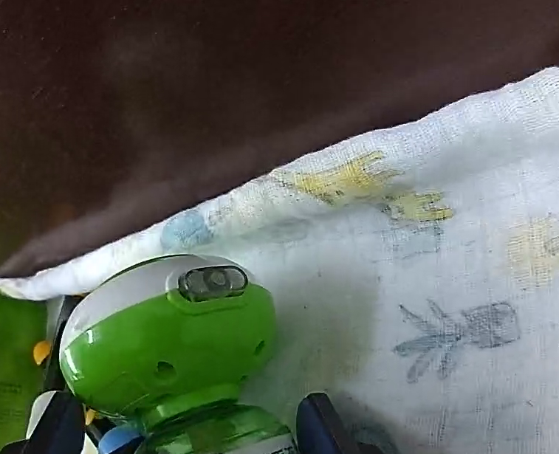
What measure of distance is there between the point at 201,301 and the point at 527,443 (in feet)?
0.278

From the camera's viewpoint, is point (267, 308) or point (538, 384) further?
point (267, 308)

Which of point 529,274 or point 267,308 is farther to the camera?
point 267,308

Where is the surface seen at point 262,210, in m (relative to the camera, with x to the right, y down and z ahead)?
(-0.004, -0.004, 0.123)

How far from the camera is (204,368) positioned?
0.108 metres

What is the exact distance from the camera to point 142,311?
10.5 cm

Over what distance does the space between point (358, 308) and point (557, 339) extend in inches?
2.10

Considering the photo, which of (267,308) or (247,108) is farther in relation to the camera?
(267,308)

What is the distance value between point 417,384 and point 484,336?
0.020 metres

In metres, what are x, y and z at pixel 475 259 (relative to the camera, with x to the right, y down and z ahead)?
(0.047, 0.006, 0.101)

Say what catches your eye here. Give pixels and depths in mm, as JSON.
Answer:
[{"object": "white animal-print cloth", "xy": [523, 238], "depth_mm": 94}, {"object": "dark wooden table", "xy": [155, 1], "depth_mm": 70}, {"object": "green plastic mosquito-repellent bottle", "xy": [183, 370], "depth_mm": 106}]

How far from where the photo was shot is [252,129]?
10.6 cm

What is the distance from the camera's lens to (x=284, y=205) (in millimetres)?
119

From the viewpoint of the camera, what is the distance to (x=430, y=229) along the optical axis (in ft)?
0.360

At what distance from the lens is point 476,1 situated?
0.067 metres

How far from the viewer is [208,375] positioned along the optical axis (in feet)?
0.359

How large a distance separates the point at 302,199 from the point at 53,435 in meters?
0.084

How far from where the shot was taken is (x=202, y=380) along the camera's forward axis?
109 millimetres
